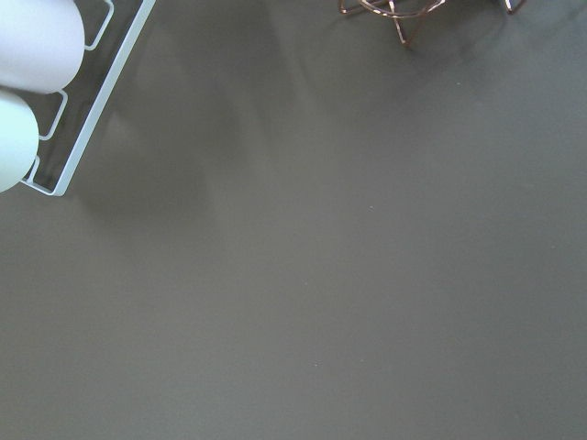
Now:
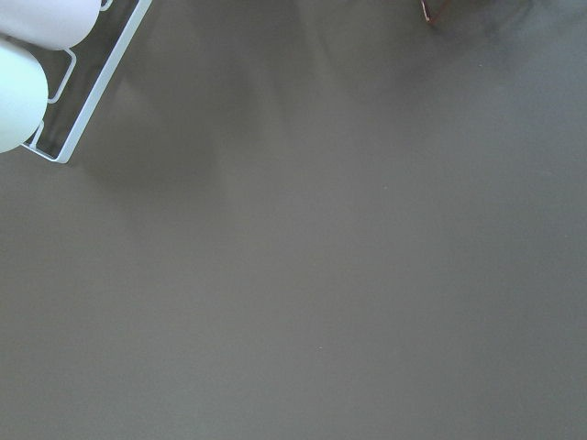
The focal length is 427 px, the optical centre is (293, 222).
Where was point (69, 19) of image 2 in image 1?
[55, 65]
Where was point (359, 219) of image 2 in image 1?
[347, 238]
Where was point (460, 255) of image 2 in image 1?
[447, 269]
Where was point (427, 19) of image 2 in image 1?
[403, 42]
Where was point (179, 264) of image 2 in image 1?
[174, 289]
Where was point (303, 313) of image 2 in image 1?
[295, 332]
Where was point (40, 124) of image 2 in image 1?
[35, 160]
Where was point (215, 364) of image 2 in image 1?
[212, 385]
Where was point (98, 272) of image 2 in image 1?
[97, 300]
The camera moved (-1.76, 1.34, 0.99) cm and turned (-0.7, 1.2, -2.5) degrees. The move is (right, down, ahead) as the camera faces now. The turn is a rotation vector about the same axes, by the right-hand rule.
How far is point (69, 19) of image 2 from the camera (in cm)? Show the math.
Same point in image 1: (55, 65)
Lens distortion: small
With the camera's turn undone = (55, 65) rotated by (0.7, -1.2, 2.5) degrees = (49, 47)
Shift in y = 47 − 19 = 28 px
Pixels from centre = 47 − 222 = -175 px
Depth = (focal length × move down − pixels from centre × move ahead) / shift = (427 × 1.34 − (-175) × 0.99) / 28 = (572.18 − (-173.25)) / 28 = 745.43 / 28 = 26.6 cm
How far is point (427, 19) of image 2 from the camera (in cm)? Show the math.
Same point in image 1: (403, 42)
Lens distortion: small
With the camera's turn undone = (403, 42) rotated by (0.7, -1.2, 2.5) degrees = (402, 42)
Shift in x = 402 − 427 = -25 px
Pixels from centre = 402 − 293 = 109 px
Depth = (focal length × move right − pixels from centre × move ahead) / shift = (427 × (-1.76) − 109 × 0.99) / (-25) = (-751.52 − 107.91) / (-25) = -859.43 / (-25) = 34.4 cm
